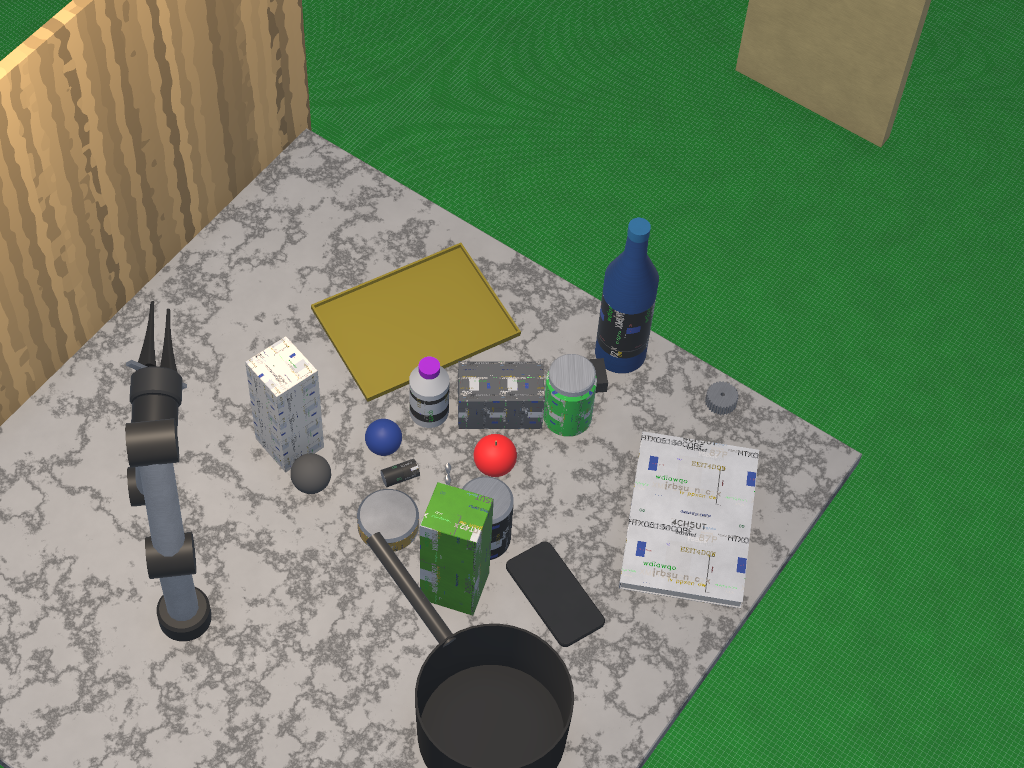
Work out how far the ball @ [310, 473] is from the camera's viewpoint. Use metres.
About 2.66 metres.

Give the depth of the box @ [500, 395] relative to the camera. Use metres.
It's about 2.71 metres away.

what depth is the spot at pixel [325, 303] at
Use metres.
Its depth is about 2.88 metres.

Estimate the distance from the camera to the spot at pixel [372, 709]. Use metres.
Approximately 2.53 metres.

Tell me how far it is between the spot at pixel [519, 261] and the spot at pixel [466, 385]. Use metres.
Somewhere around 0.30 metres.

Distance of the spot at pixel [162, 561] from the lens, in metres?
Roughly 2.41 metres.

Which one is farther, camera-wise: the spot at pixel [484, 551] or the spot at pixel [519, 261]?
The spot at pixel [519, 261], it's more distant.

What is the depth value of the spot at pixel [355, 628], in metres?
It's 2.59 metres away.

